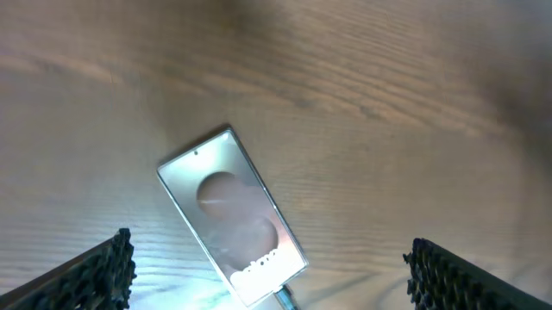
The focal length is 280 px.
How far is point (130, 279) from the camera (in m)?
0.09
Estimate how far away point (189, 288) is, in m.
0.26
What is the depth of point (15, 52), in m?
0.22
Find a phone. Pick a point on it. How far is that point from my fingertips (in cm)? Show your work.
Where the fingertips would meet: pixel (275, 254), depth ≈ 9.5 cm
Phone: pixel (210, 177), depth ≈ 25.8 cm
Ahead = object depth − fingertip depth = 25.8 − 9.5 = 16.3 cm
Right of the fingertips ≈ -6.2 cm
Down from the fingertips ≈ -1.3 cm
Straight-line distance = √(ahead² + right² + down²) = √(16.3² + (-6.2)² + (-1.3)²) = 17.5 cm
